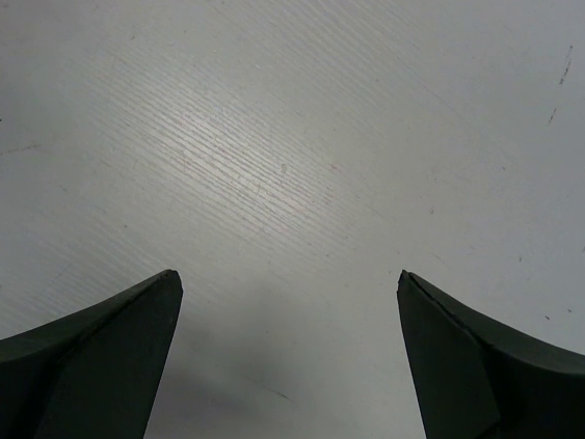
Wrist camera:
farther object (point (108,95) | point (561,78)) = Point (561,78)
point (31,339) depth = 8.4 cm
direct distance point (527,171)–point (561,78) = 8.1 cm
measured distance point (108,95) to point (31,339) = 18.9 cm
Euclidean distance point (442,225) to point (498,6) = 17.0 cm
